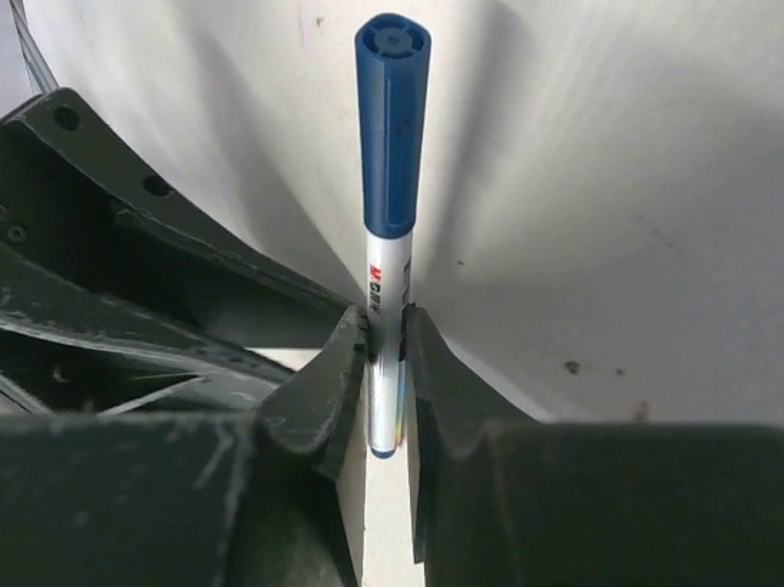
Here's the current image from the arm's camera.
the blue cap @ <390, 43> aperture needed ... 1.1 cm.
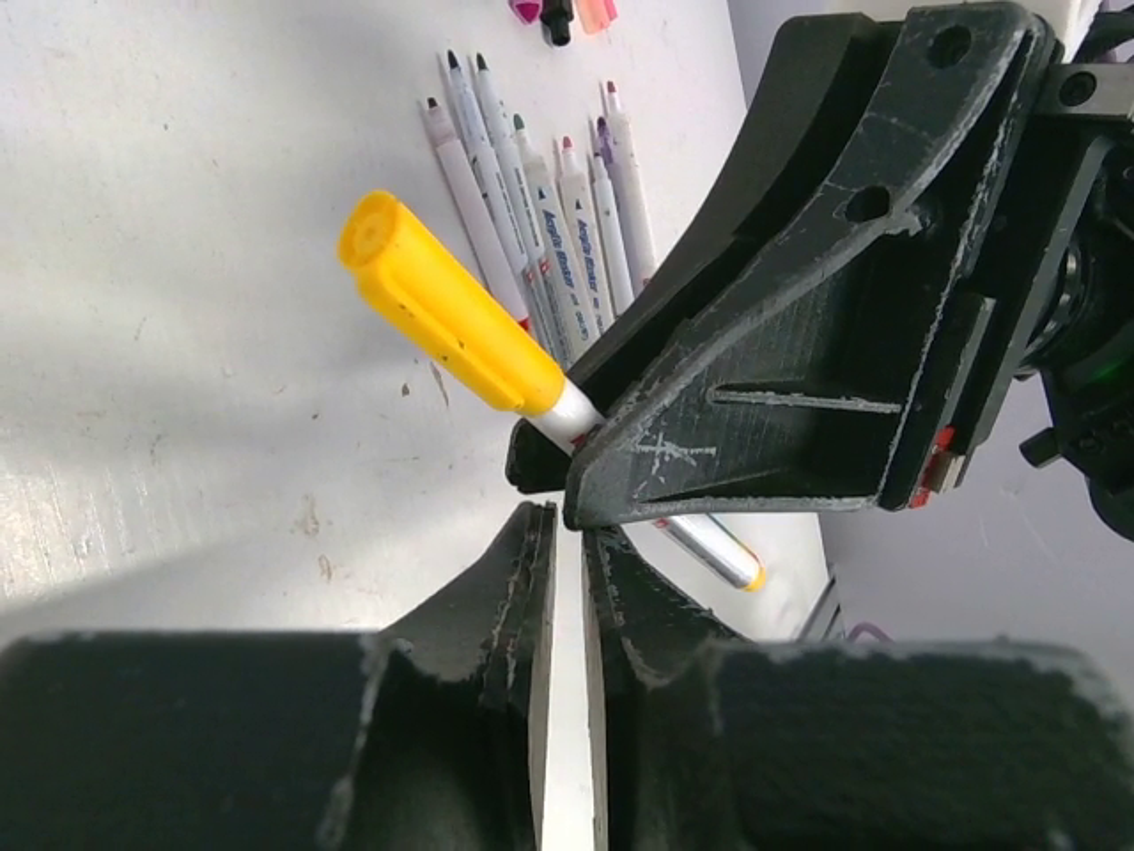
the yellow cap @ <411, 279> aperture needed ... 1.2 cm.
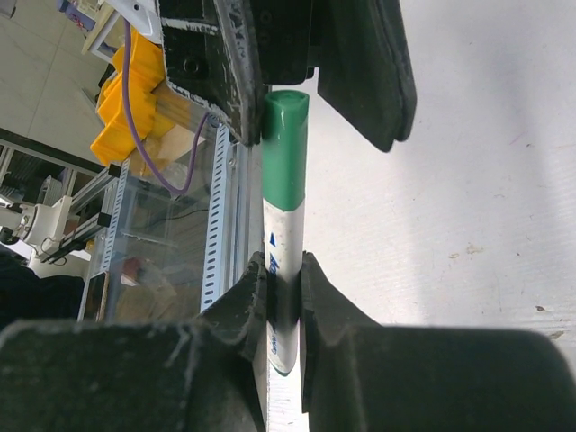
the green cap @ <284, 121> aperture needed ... 1.1 cm.
